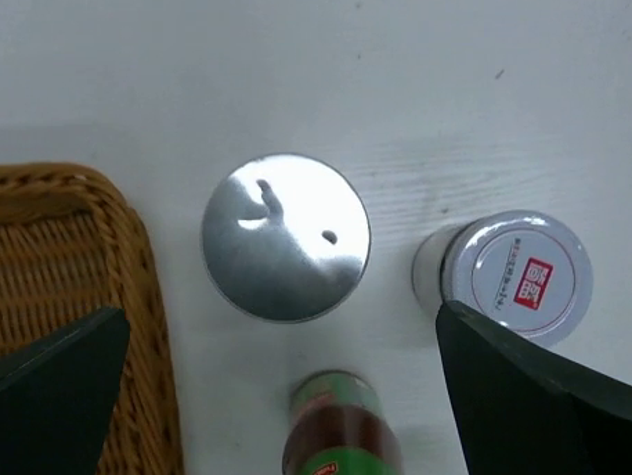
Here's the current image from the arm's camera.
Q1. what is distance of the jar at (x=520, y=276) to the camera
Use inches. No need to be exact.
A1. 9

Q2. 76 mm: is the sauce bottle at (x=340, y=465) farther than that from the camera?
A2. Yes.

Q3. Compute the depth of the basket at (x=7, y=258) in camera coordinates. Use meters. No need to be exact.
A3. 0.32

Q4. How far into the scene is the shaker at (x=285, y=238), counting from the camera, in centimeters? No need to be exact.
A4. 19

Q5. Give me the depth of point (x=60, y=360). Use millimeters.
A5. 106

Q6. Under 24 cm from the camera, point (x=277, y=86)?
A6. No.

